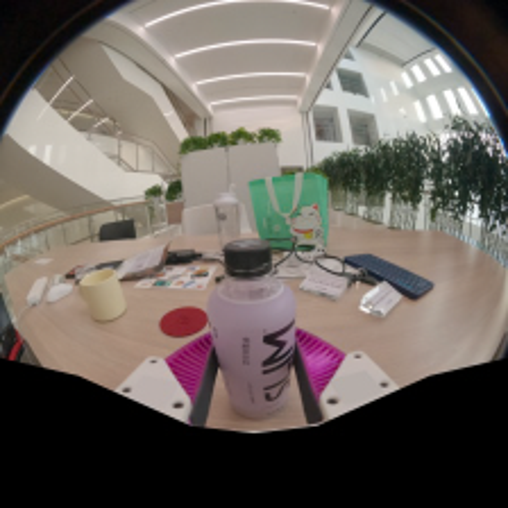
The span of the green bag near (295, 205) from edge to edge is 25.6 cm.
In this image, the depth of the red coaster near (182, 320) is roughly 32.0 cm.
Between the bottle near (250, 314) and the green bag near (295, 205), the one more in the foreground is the bottle.
